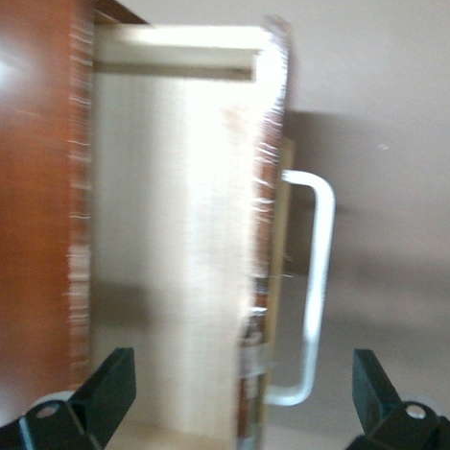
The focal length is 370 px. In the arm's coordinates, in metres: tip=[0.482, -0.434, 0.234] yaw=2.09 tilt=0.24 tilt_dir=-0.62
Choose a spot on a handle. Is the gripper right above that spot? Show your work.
Handle: pixel (275, 392)
Going straight down, the gripper lands at: (265, 312)
Error right in the image ~ -0.004 m
Error up in the image ~ -0.085 m
Image right, in the arm's axes = (cos(yaw), sin(yaw)) = (cos(2.09), sin(2.09)) = (-0.496, 0.868)
Image up, in the arm's axes = (-sin(yaw), cos(yaw)) = (-0.868, -0.496)
Move = error right * image right + error up * image up = -0.004 * (-0.496, 0.868) + (-0.085) * (-0.868, -0.496) = (0.076, 0.039) m
New position = tip + move = (0.482, -0.434) + (0.076, 0.039) = (0.558, -0.395) m
Distance to move = sqrt(0.076**2 + 0.039**2) = 0.085 m
Lined up (within 0.02 m)? 0.085 >= 0.02, so no
